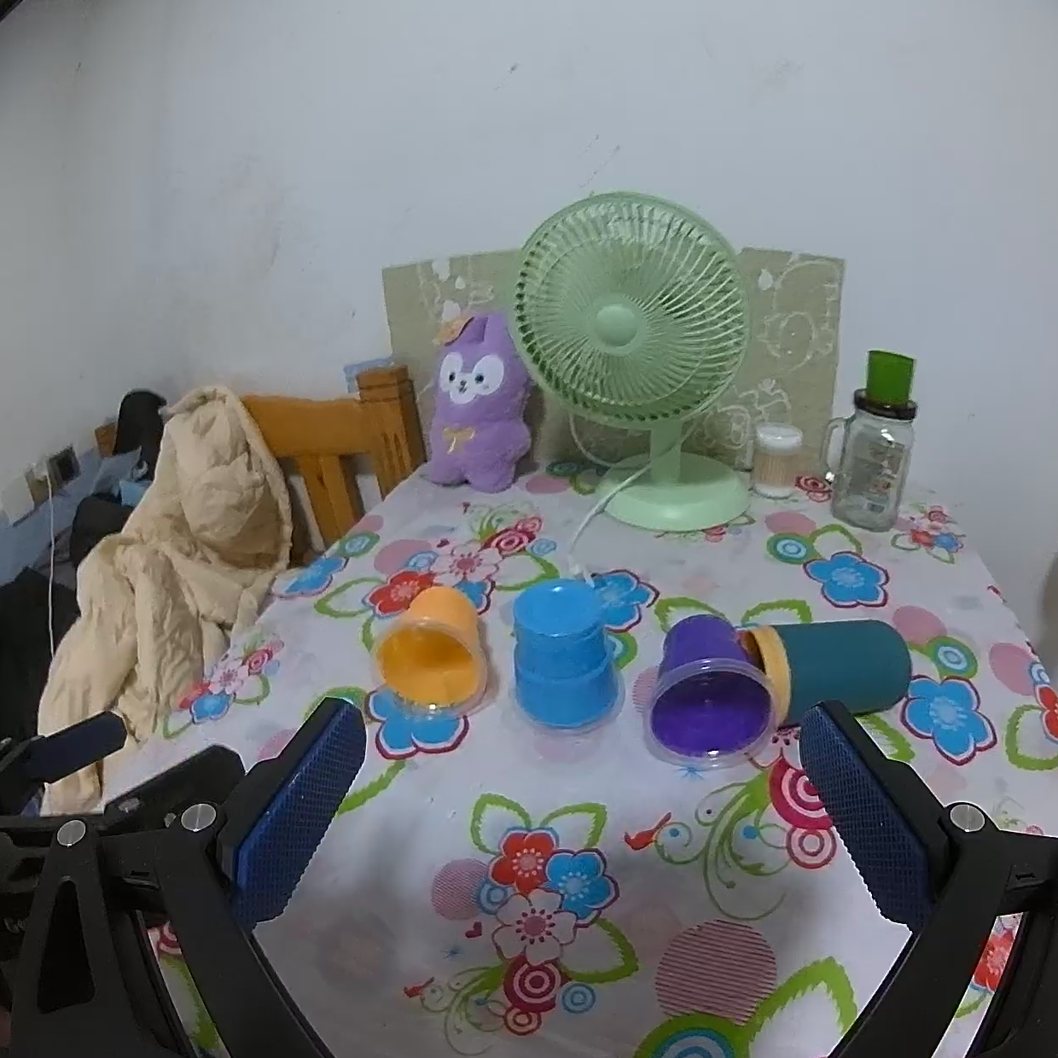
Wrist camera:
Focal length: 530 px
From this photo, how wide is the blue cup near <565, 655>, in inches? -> About 2.4 inches across.
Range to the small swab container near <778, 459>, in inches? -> I'd estimate 21.9 inches.
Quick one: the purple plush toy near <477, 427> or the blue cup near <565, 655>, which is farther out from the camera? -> It would be the purple plush toy.
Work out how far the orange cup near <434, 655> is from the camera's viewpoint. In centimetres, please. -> 36.2 centimetres from the camera.
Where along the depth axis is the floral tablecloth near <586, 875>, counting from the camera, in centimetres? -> Depth: 23.6 centimetres.
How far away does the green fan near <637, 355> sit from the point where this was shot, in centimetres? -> The camera is 40.8 centimetres from the green fan near <637, 355>.
